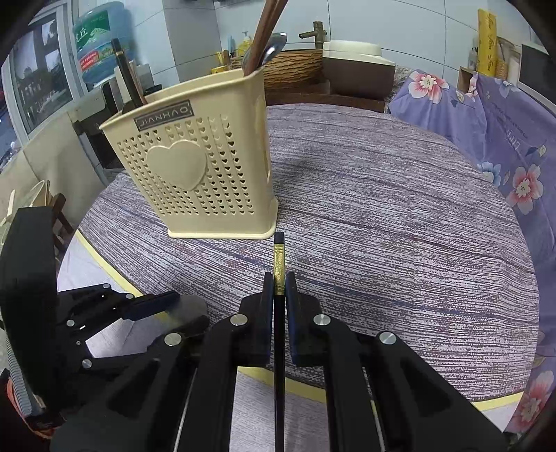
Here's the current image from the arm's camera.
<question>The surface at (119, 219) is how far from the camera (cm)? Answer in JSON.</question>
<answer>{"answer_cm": 27}</answer>
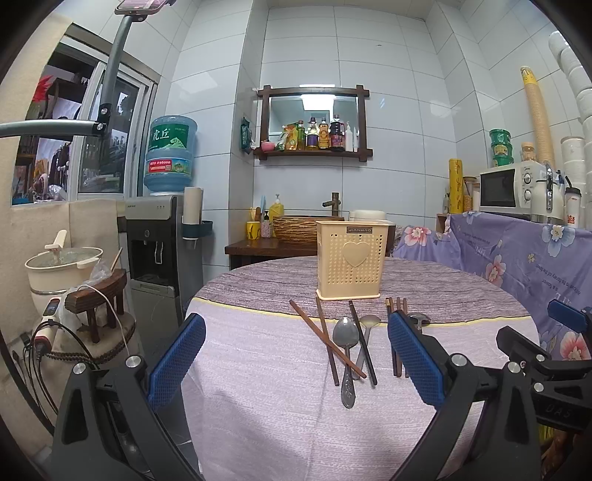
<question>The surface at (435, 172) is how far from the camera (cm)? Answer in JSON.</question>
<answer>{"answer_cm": 132}</answer>
